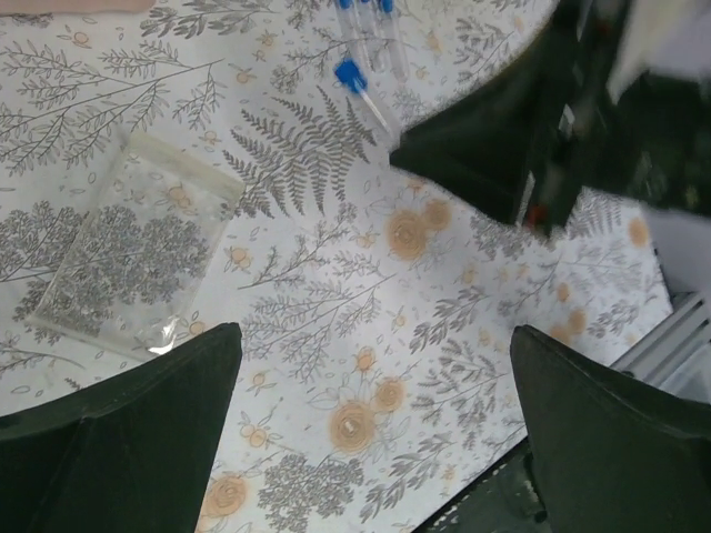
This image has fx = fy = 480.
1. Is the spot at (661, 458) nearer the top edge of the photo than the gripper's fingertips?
no
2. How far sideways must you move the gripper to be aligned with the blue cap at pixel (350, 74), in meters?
0.015 m left
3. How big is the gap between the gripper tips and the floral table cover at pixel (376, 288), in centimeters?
26.4 cm
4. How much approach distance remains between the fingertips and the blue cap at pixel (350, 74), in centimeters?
15.8 cm
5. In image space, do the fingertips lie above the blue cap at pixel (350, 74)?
no
